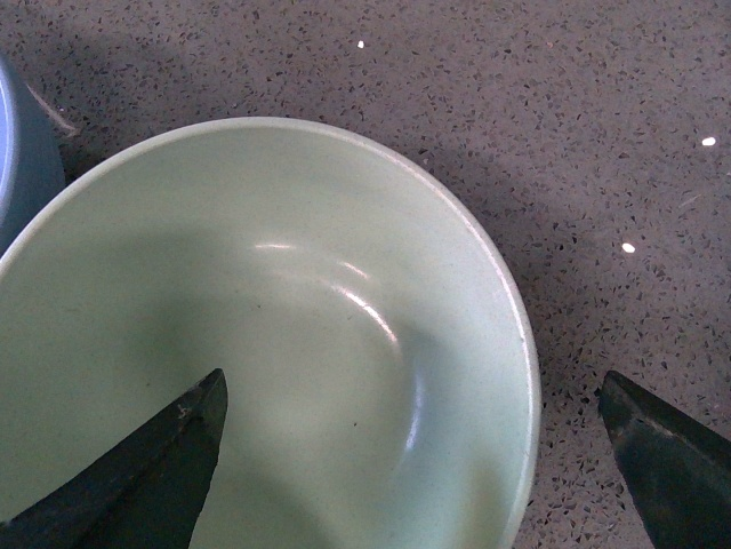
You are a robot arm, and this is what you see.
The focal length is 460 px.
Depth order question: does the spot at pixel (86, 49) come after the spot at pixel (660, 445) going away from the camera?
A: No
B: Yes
B: Yes

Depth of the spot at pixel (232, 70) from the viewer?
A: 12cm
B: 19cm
B: 19cm

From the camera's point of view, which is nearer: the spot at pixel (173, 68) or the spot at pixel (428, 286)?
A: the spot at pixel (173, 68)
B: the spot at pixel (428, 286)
B: the spot at pixel (428, 286)

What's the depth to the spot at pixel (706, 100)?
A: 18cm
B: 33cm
A: 18cm

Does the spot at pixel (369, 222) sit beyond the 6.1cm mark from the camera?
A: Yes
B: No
A: Yes

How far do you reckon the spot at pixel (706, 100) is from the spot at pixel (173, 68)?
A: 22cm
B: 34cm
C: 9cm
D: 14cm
A: 22cm

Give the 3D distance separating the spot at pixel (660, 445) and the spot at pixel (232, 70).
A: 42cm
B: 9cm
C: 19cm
C: 19cm

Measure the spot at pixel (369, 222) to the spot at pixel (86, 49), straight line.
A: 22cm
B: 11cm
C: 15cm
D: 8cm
C: 15cm

